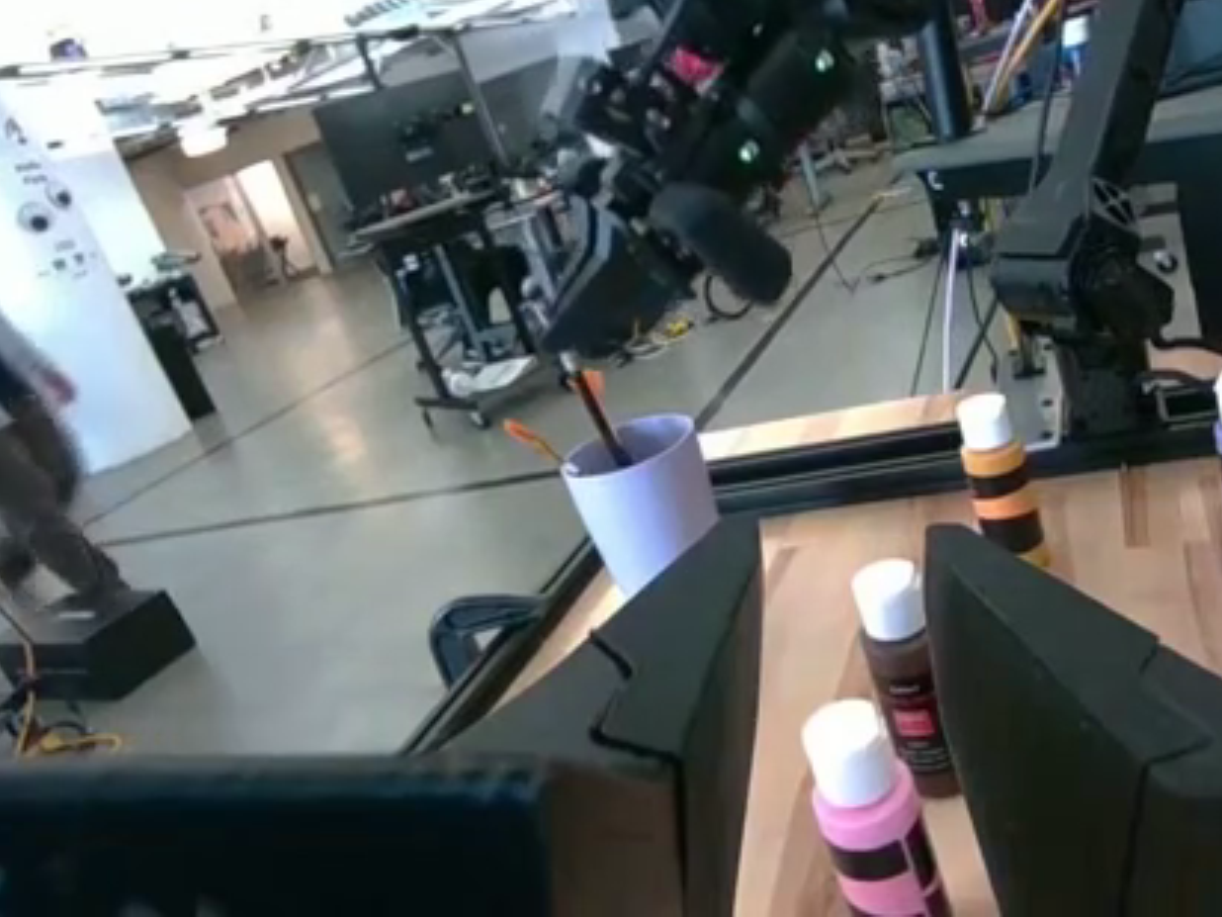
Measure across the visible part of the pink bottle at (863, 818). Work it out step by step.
Physical size ≈ 3.2 cm
Edge pixels: (822, 832), (917, 800)
Size in pixels = √((917 - 822)² + (832 - 800)²) = 100 px
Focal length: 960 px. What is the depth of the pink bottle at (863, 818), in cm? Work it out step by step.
Distance from the camera = focal length · physical size / size in pixels = 960 · 3.2 / 100 = 30.7 cm
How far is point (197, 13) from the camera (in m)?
5.105
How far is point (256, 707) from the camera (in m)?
2.469
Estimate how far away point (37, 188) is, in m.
4.776
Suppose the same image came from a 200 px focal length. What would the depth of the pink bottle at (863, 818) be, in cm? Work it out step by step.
Distance from the camera = focal length · physical size / size in pixels = 200 · 3.2 / 100 = 6.4 cm
